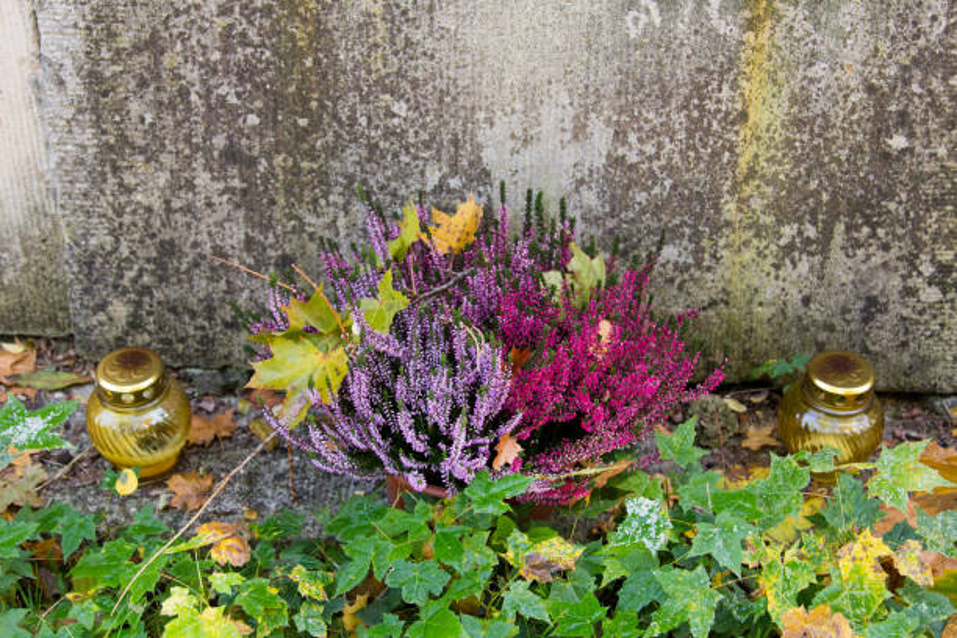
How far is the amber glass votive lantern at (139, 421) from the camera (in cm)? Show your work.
Endpoints: (143, 347), (143, 480)
True size: about 36.9 cm
Size in pixels = 480 - 347 = 133 px
Focal length: about 870 px
Distance = focal length * true size / size in pixels = 870 * 36.9 / 133 = 241.4 cm
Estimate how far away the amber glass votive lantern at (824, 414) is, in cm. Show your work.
Endpoints: (838, 350), (839, 464)
True size: about 31.8 cm
Size in pixels = sqrt((839 - 838)^2 + (464 - 350)^2) = 114 px
Distance = focal length * true size / size in pixels = 870 * 31.8 / 114 = 242.7 cm
